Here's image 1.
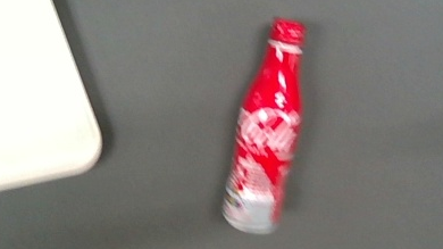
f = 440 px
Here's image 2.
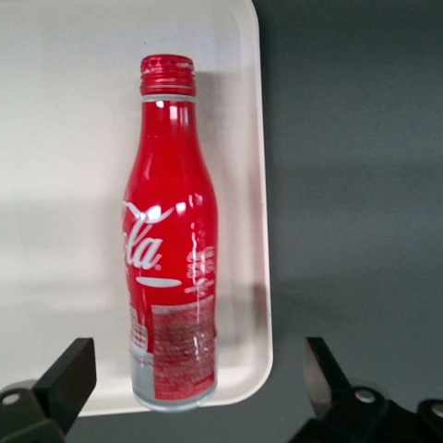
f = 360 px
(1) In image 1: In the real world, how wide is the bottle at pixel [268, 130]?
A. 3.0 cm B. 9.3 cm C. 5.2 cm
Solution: C
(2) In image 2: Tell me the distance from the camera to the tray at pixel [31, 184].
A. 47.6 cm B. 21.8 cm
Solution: B
